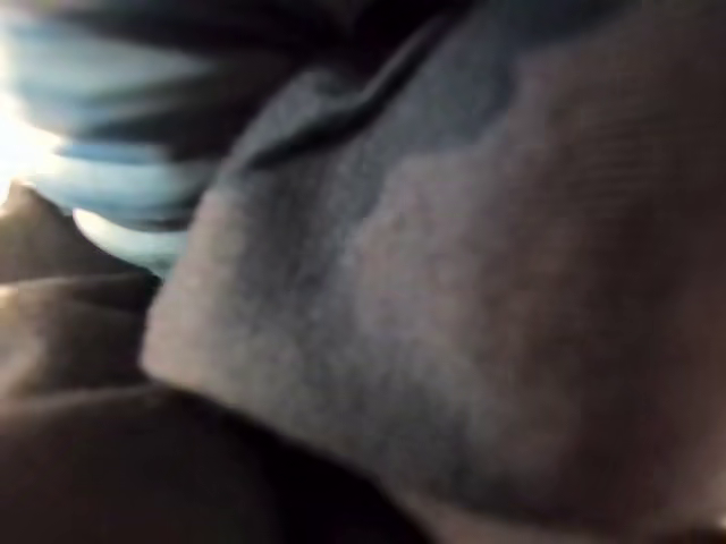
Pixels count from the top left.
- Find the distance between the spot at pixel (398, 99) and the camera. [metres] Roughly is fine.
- 0.07 metres
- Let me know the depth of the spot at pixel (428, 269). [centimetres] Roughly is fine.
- 6 centimetres
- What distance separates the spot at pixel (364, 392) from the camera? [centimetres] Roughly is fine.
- 6 centimetres
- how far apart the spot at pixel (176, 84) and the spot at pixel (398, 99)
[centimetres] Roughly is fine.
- 5 centimetres
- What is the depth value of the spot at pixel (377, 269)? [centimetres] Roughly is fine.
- 6 centimetres
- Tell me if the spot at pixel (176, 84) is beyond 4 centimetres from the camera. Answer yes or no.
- Yes
